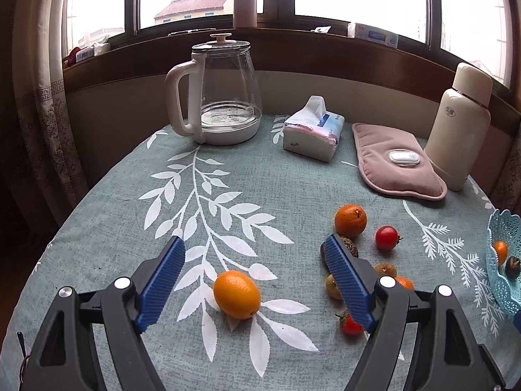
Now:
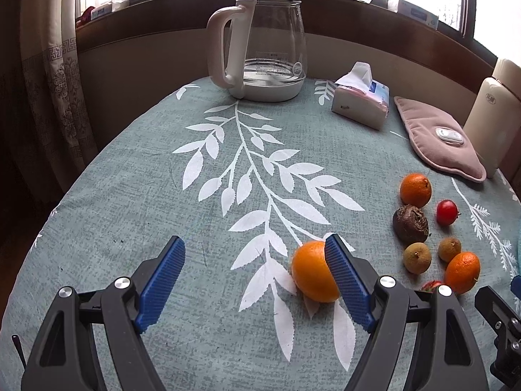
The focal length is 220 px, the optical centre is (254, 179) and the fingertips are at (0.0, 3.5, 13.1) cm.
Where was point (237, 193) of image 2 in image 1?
[184, 232]
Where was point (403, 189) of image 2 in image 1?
[336, 221]
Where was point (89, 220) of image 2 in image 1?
[76, 252]
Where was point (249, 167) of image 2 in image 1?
[196, 210]
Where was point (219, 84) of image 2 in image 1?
[181, 133]
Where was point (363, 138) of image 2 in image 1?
[307, 173]
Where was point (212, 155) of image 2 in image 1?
[169, 200]
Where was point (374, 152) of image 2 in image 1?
[315, 186]
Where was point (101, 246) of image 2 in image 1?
[85, 271]
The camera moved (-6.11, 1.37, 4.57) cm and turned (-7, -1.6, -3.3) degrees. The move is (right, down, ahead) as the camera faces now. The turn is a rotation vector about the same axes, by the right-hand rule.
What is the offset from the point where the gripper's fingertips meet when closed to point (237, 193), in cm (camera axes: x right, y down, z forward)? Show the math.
Match in image 1: (184, 232)
Lens distortion: too large to triangulate
Estimated depth ≈ 20.4 cm
Right of the camera = (x − centre x) × depth ÷ focal length = (237 − 254) × 20.4 ÷ 220 = -1.6 cm
Down from the camera = (y − centre y) × depth ÷ focal length = (193 − 179) × 20.4 ÷ 220 = 1.3 cm
Offset = (right, down, depth) − fingertips = (-1.6, 1.3, 20.4) − (0.0, 3.5, 13.1) = (-1.6, -2.2, 7.3) cm
Would closing now pinch that exact spot? no
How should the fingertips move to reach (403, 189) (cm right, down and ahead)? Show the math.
Match in image 1: (336, 221)
Lens distortion: too large to triangulate
Estimated depth ≈ 19.8 cm
Right of the camera ≈ 16.1 cm
Down from the camera ≈ 1.1 cm
Offset = (right, down, depth) − fingertips = (16.1, 1.1, 19.8) − (0.0, 3.5, 13.1) = (16.1, -2.4, 6.7) cm
Would closing now pinch that exact spot? no
